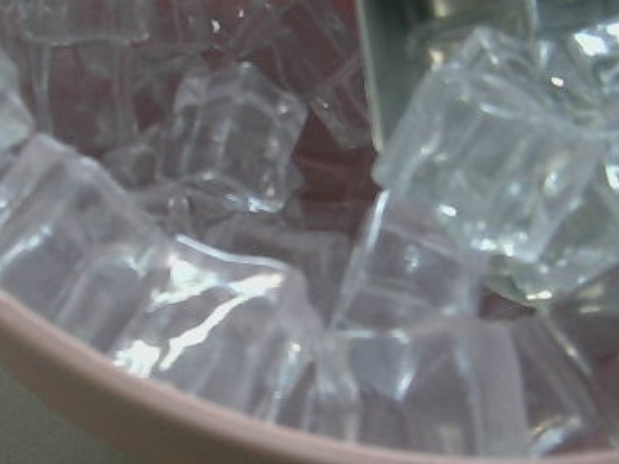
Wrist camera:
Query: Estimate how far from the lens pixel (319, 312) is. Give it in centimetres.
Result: The depth is 14.5 cm.
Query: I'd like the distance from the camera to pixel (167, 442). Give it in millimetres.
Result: I'd say 106 mm.
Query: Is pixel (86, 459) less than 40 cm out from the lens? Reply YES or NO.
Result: YES
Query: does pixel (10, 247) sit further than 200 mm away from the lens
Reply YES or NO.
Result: NO
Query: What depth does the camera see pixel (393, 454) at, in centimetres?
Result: Somewhere near 9.0 cm.
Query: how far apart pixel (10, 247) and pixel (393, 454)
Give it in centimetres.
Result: I'd say 6.4 cm.
